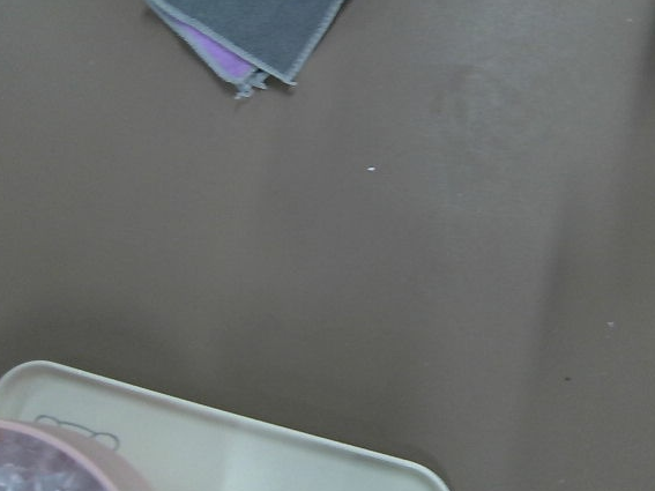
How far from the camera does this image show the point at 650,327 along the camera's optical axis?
332 mm

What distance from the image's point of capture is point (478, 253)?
35.0cm

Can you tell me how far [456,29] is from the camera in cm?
37.6

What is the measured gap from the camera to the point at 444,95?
1.212 ft

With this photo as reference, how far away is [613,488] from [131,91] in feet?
1.367

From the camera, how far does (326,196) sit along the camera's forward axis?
1.204 ft

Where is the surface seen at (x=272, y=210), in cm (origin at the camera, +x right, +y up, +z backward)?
(-3.8, 2.4, -37.0)

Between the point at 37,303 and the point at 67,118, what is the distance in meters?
0.136

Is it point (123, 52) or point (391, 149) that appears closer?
point (391, 149)

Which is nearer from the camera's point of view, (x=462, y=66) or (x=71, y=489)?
(x=71, y=489)

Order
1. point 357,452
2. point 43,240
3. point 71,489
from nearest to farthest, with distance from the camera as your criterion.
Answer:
point 71,489 → point 357,452 → point 43,240

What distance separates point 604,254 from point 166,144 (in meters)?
0.308

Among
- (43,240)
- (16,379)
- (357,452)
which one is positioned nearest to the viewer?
(357,452)

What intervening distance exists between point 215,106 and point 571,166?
0.250 m

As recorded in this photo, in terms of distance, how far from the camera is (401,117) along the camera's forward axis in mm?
370

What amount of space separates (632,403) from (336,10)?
33.0 cm

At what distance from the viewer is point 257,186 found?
0.373 metres

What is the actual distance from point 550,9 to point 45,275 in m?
0.402

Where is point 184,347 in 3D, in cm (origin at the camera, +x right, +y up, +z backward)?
(-9.6, -6.8, -36.1)

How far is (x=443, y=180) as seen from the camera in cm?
36.0

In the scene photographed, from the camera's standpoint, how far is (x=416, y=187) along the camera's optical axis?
0.361m

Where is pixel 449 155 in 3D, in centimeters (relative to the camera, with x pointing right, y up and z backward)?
(8.4, 6.2, -36.2)

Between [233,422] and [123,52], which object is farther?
[123,52]
